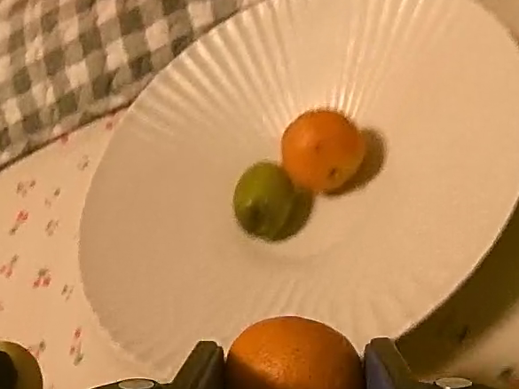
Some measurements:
With focus locked on the round orange seen at (295,375), does the small green fruit seen at (265,197) sit in front of the focus or behind the focus?
=> Behind the focus.
Dragging the white ribbed plate seen at (385,43) to the right in the image: toward the centre or away from the centre?
=> Away from the centre.
In a depth visualization where nearer surfaces are drawn brighter, which would appear darker, the small green fruit seen at (265,197) or the round orange seen at (295,375)?
=> The small green fruit.
